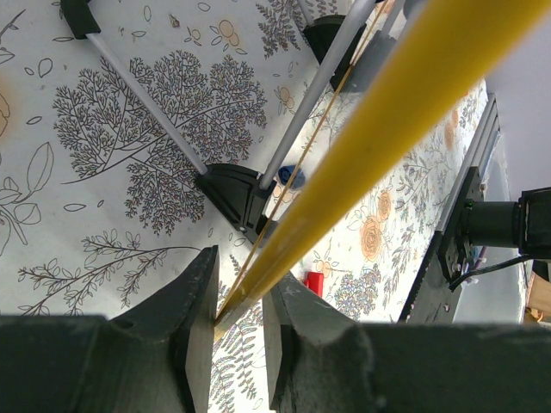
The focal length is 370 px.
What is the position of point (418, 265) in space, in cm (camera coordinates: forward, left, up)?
(44.1, -16.4, -6.8)

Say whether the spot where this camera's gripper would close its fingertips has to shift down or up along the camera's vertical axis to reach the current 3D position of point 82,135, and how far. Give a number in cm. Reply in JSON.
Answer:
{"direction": "up", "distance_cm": 5.1}

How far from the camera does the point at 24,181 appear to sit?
13.4 cm

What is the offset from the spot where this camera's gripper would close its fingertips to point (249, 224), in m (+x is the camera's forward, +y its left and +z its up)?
(0.066, 0.000, 0.010)

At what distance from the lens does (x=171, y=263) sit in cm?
18.5

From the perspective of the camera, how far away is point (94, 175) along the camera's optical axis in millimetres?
155

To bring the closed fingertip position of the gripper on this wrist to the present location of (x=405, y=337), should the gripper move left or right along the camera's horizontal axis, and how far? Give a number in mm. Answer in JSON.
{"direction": "right", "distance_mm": 27}

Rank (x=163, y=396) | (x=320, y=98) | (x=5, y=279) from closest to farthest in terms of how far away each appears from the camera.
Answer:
1. (x=163, y=396)
2. (x=5, y=279)
3. (x=320, y=98)

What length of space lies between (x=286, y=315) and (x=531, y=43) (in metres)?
0.77

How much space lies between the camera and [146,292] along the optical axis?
17.3 centimetres

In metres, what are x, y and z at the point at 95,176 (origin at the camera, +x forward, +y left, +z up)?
(0.155, 0.079, 0.013)

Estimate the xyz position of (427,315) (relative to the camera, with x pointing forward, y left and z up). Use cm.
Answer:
(45.2, -17.9, -12.9)

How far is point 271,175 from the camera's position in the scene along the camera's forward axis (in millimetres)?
208

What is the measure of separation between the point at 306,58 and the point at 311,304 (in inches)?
8.94

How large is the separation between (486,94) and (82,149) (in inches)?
28.65

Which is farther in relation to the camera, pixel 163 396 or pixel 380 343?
pixel 163 396

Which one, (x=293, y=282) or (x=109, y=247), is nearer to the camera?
(x=293, y=282)

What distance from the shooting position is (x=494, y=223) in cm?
50.6

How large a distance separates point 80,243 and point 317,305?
0.11 metres

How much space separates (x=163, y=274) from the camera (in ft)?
0.59

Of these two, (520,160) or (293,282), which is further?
(520,160)

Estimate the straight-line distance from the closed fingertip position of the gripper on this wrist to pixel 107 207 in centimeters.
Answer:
6.4

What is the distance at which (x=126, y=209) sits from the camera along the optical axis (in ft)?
0.55

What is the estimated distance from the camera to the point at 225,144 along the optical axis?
21.3 cm

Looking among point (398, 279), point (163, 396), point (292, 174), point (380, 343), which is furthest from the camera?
point (398, 279)
